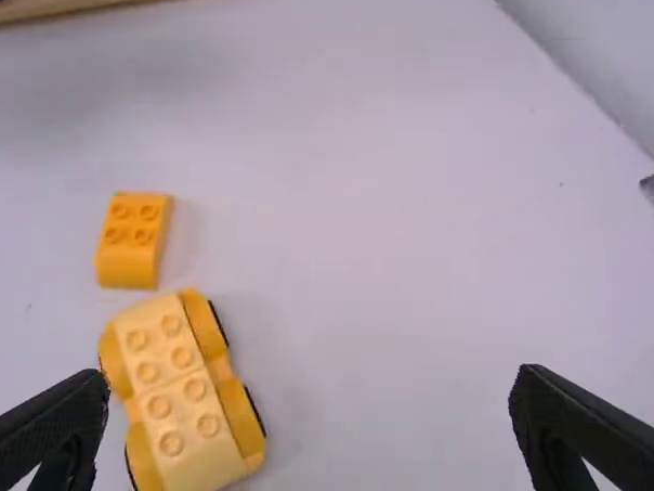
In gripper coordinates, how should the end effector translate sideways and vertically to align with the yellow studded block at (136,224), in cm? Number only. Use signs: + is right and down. [-10.1, 2.8]
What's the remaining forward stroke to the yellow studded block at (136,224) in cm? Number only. 15.2
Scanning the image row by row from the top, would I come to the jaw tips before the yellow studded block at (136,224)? no
